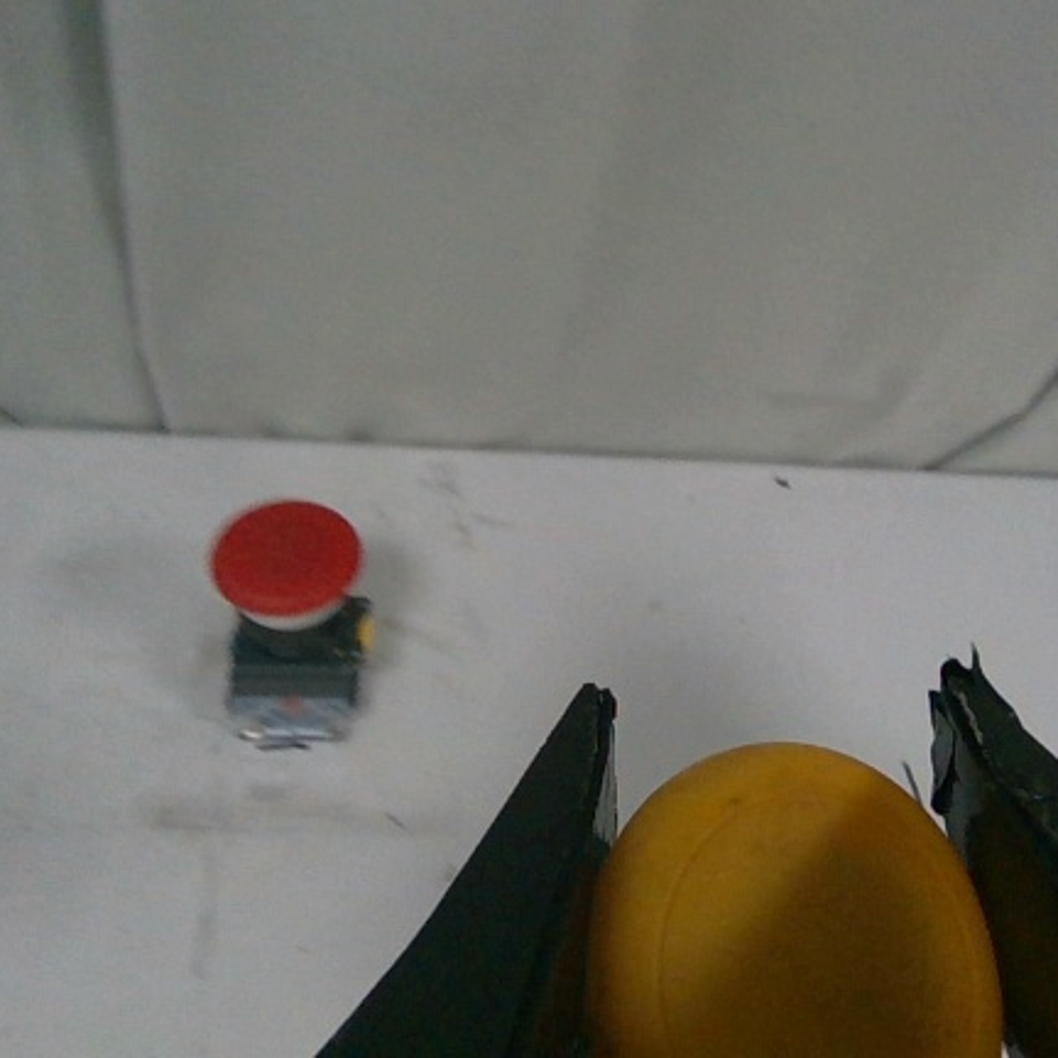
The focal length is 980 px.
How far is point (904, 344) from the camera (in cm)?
36.2
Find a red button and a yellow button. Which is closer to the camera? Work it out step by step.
Red button: pixel (290, 557), depth ≈ 25.2 cm
Yellow button: pixel (784, 909), depth ≈ 7.6 cm
Comparison: 7.6 < 25.2
Closer: yellow button
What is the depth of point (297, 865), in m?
0.27
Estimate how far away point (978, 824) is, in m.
0.09
